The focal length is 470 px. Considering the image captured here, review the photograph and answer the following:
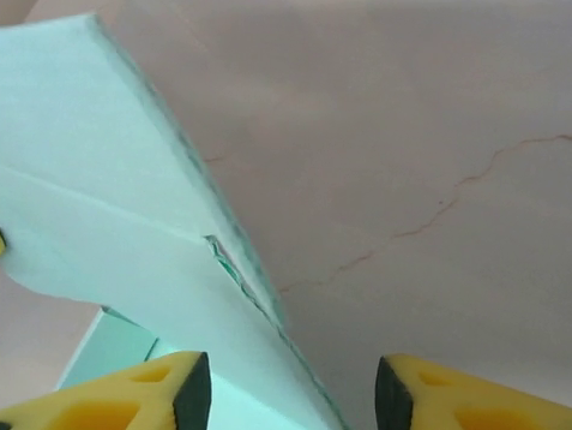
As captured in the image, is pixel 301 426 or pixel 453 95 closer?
pixel 301 426

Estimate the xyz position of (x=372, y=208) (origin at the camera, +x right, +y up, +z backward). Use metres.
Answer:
(0.041, 0.003, -0.223)

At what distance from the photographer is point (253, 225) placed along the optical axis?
258mm

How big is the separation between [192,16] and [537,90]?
0.919ft

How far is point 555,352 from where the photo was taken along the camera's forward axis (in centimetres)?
16.2

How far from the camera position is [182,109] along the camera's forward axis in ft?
1.103

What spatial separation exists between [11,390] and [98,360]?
5.42 inches

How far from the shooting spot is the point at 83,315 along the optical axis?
307mm

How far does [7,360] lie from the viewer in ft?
1.092

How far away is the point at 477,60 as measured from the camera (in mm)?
222

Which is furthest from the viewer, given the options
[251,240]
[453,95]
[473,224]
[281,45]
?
[281,45]

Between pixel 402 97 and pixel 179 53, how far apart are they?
8.10 inches

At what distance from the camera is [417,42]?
9.69 inches

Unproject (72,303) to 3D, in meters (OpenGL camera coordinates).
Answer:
(-0.144, -0.060, -0.319)

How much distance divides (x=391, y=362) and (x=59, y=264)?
157 mm

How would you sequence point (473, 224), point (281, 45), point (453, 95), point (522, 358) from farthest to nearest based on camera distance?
point (281, 45) → point (453, 95) → point (473, 224) → point (522, 358)

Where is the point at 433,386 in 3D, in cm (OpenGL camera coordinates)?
(2.4, -2.7, -7.6)

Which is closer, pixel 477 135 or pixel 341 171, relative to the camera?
pixel 477 135

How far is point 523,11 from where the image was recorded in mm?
219

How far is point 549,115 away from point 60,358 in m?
0.307

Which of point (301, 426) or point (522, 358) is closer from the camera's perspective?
point (522, 358)

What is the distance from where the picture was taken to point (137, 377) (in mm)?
79

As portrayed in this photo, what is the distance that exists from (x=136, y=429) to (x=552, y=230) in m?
0.168
